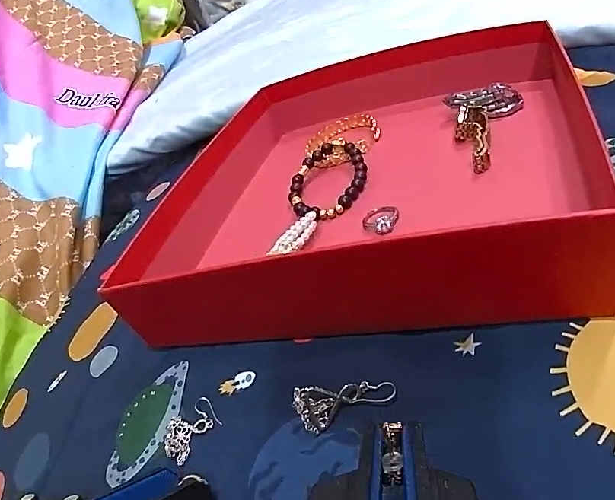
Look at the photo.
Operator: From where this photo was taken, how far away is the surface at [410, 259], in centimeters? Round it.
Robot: about 16 centimeters
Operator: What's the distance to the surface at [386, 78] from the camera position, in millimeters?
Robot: about 354 millimeters
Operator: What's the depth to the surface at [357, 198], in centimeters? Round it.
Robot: about 28 centimeters
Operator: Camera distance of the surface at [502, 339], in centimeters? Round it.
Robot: about 16 centimeters
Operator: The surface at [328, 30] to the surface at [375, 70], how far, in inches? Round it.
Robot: about 9 inches
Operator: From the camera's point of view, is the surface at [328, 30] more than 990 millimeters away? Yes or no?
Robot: no
